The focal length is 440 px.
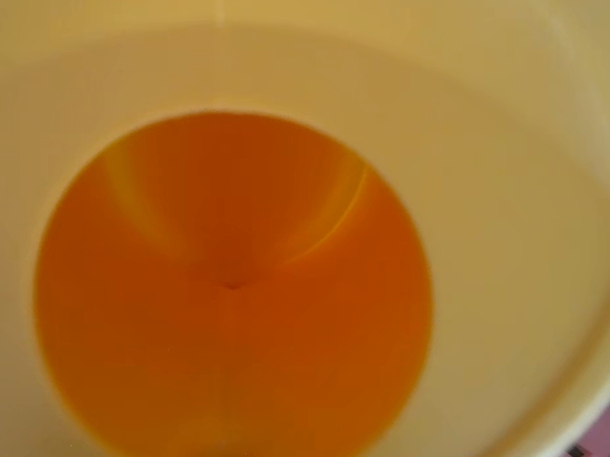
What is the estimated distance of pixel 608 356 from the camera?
0.183 feet

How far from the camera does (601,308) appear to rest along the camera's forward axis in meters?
0.056

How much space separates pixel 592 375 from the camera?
0.183 ft

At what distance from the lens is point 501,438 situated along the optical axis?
2.16 inches

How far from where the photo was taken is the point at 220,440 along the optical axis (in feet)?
0.198

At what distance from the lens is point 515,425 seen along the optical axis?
55mm

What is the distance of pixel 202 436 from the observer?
0.197 ft

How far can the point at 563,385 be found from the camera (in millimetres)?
56
